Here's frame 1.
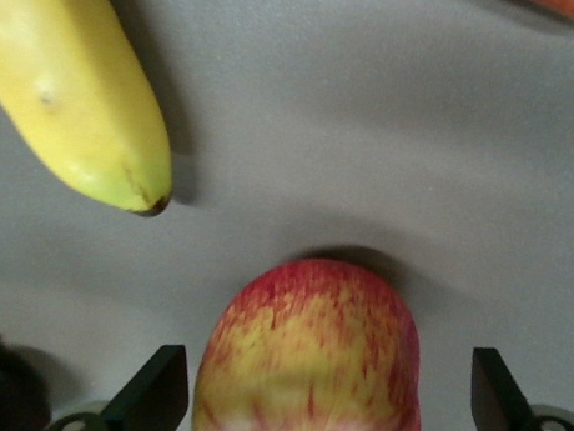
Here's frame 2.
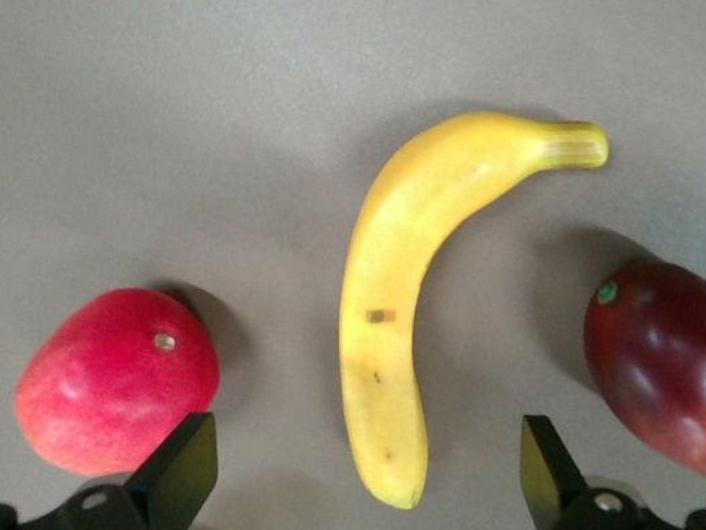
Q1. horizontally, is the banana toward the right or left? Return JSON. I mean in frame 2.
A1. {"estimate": "right"}

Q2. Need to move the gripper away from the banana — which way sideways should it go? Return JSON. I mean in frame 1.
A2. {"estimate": "right"}

